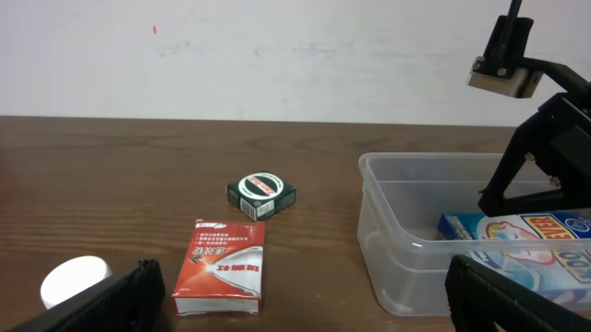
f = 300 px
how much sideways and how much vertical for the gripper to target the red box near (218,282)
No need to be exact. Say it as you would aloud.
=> Seven centimetres to the left, then twelve centimetres down
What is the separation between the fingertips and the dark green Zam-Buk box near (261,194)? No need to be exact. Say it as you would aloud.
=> Twenty-seven centimetres
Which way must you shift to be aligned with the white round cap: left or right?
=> Left
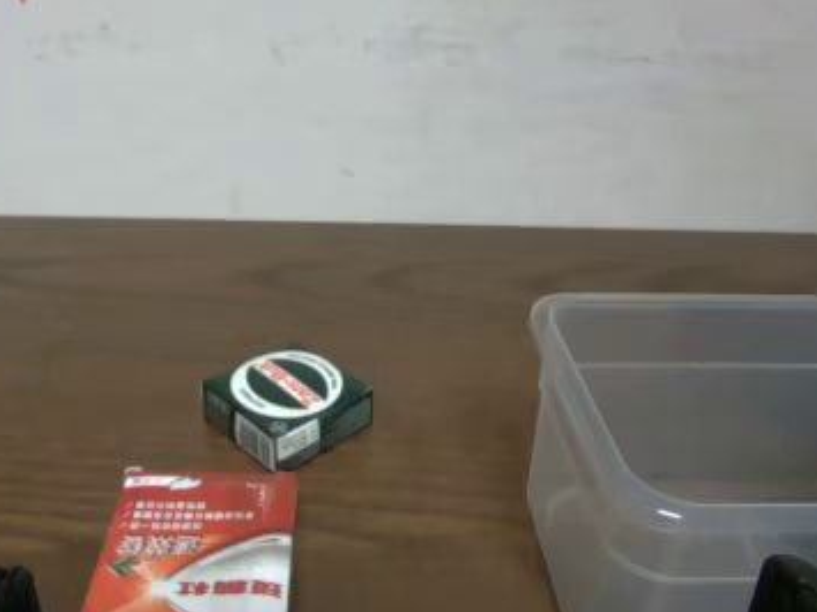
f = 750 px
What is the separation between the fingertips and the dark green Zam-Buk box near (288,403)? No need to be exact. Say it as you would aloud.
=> Twenty-seven centimetres
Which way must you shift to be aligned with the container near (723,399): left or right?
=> Right
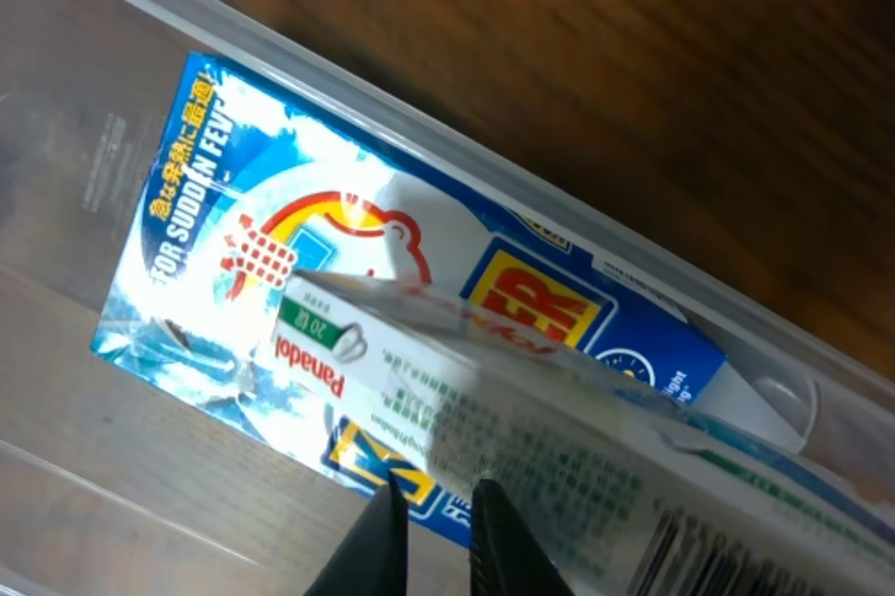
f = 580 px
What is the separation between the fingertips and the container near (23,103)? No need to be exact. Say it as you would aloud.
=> Twenty centimetres
